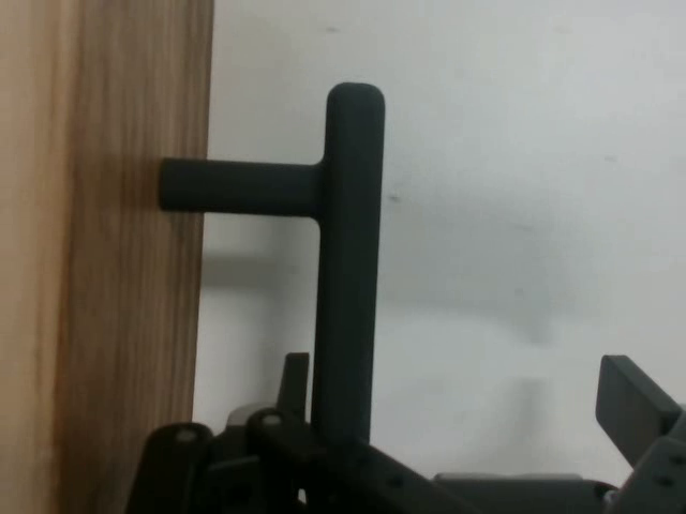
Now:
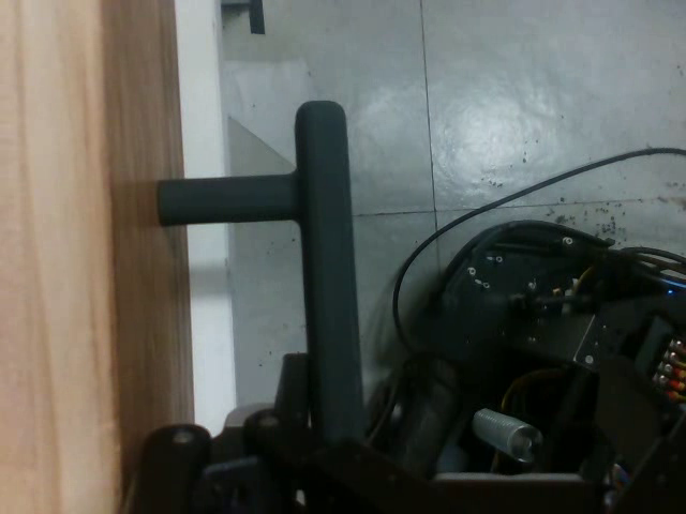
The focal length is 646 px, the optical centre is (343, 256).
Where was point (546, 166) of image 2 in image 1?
out of view
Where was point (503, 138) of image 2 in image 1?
out of view
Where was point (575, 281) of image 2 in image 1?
out of view
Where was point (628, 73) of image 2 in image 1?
out of view
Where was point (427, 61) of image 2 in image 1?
out of view
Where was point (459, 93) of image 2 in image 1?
out of view
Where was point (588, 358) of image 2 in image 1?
out of view
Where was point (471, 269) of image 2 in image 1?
out of view
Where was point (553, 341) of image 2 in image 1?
out of view
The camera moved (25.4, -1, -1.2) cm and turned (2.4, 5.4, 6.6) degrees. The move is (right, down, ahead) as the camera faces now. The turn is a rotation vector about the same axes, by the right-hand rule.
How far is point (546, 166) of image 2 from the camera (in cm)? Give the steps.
In image 1: out of view, so can't triangulate
Depth by eye ≈ 98.4 cm
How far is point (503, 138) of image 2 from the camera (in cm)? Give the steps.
In image 1: out of view, so can't triangulate
Depth by eye ≈ 98.1 cm
